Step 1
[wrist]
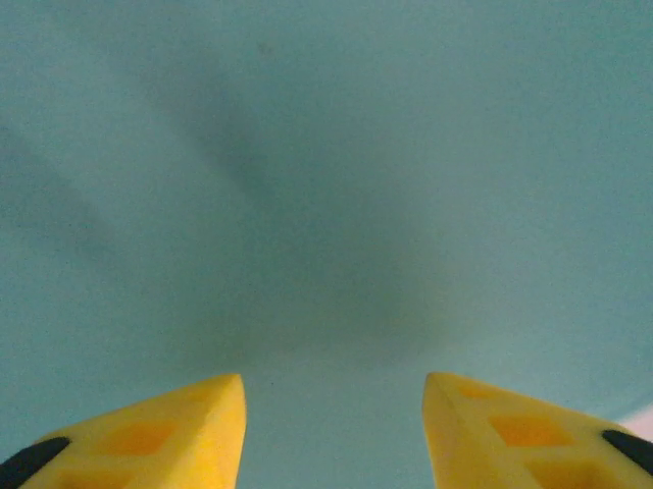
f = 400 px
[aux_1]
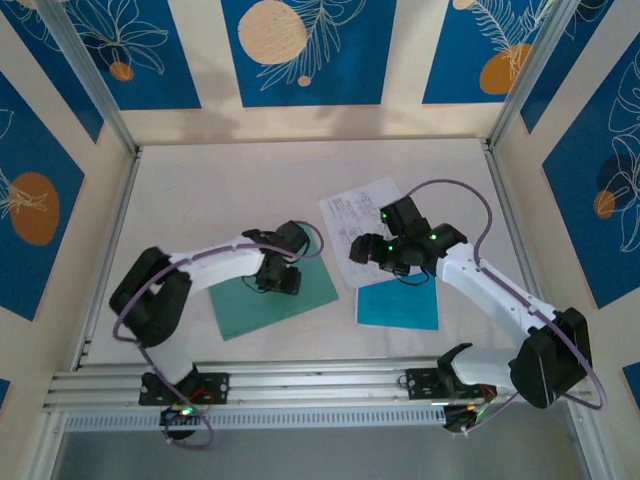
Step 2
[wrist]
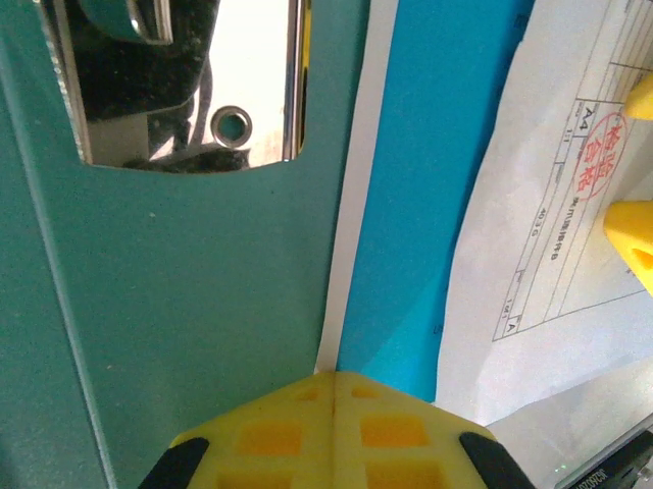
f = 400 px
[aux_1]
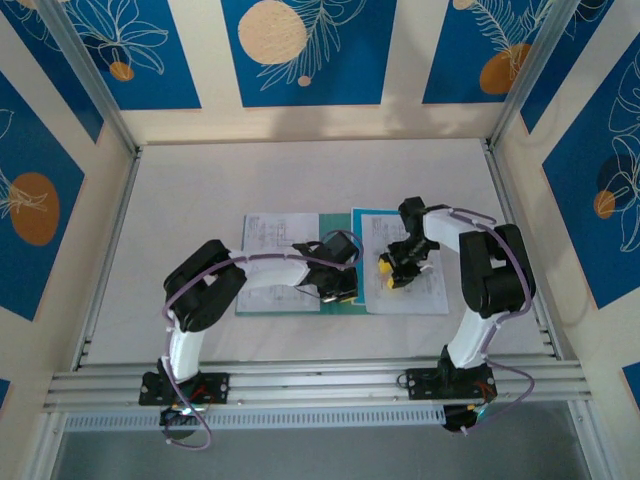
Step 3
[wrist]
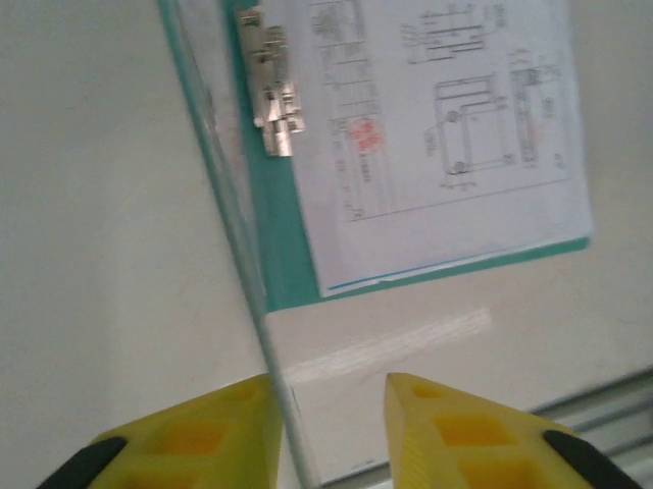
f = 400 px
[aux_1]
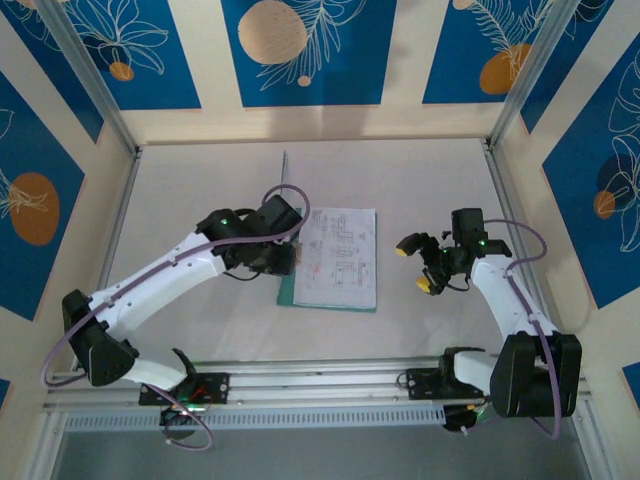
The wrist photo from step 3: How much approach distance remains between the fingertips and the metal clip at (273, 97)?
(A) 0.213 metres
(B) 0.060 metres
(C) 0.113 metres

(A) 0.213 metres

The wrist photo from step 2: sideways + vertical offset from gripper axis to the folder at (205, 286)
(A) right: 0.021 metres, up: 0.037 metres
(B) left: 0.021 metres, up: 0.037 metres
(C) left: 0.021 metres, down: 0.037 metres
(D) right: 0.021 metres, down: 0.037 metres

(B) left: 0.021 metres, up: 0.037 metres

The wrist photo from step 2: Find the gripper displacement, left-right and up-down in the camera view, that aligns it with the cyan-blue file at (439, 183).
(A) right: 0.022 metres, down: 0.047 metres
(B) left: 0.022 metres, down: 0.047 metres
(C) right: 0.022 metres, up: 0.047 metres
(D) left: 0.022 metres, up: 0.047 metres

(C) right: 0.022 metres, up: 0.047 metres

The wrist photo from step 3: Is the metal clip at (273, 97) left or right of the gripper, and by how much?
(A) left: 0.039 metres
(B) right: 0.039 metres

(A) left: 0.039 metres

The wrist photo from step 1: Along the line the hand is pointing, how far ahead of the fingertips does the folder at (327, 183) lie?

0.026 metres

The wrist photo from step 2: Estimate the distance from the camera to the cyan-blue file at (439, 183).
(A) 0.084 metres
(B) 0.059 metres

(A) 0.084 metres

